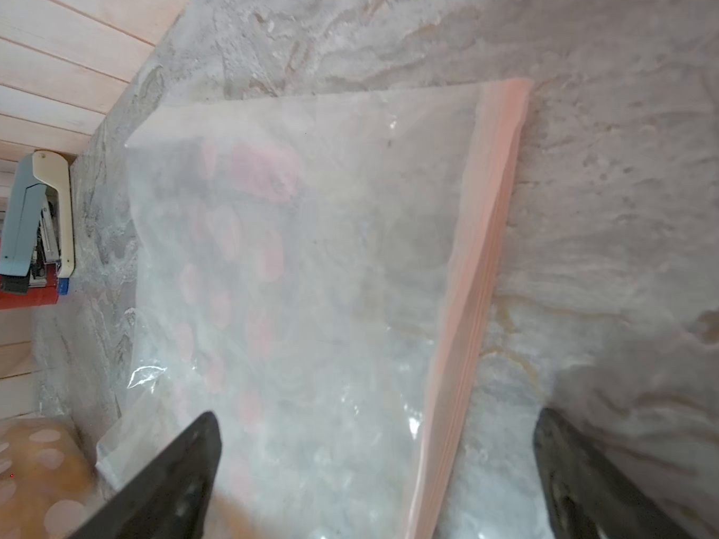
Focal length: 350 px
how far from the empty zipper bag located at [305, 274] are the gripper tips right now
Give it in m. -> Approximately 0.083m.
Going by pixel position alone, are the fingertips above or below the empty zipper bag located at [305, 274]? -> Below.
